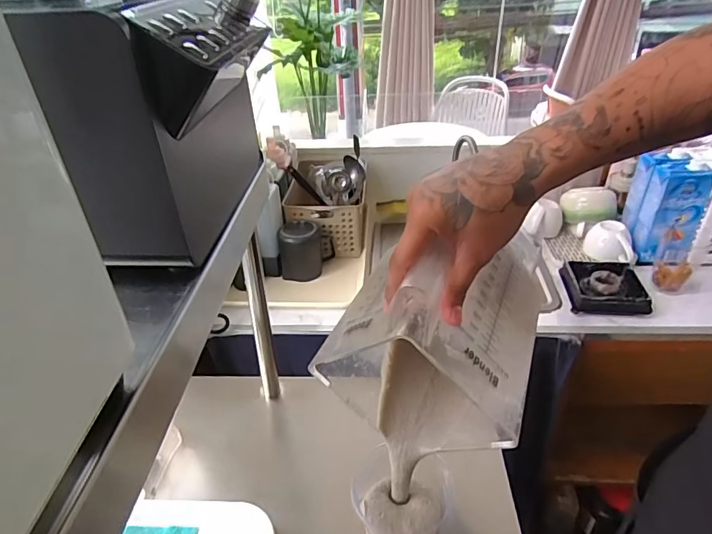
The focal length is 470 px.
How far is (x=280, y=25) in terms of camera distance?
2177 millimetres

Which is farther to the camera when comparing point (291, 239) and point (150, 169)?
point (291, 239)

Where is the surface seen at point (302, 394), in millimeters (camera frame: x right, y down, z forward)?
(-82, 195, 725)

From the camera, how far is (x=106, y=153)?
31.4 centimetres

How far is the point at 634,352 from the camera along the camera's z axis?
0.84 m

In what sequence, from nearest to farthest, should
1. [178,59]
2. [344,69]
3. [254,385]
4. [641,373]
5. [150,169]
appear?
[178,59], [150,169], [254,385], [641,373], [344,69]

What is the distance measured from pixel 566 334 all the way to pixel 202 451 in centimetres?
62.9

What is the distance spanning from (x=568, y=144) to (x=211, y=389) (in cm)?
59.8

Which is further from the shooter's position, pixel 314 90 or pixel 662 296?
pixel 314 90

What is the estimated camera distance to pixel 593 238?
3.305ft

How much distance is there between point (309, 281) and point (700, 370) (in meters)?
0.74

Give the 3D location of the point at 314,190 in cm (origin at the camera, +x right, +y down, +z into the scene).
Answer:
(-8.9, -16.6, 102.9)

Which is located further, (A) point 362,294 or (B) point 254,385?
(B) point 254,385

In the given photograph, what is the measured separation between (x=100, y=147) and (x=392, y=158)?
3.081 feet

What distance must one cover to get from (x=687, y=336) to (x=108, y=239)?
0.91 metres

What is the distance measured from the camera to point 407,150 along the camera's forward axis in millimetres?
1180

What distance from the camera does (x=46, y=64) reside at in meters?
0.28

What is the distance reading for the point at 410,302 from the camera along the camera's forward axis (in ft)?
1.18

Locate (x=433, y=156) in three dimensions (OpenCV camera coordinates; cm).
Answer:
(19.6, -28.2, 120.5)

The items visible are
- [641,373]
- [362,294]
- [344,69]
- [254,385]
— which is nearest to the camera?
[362,294]

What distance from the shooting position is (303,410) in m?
0.71

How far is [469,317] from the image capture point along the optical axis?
38.3 centimetres

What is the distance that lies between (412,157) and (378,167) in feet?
0.29
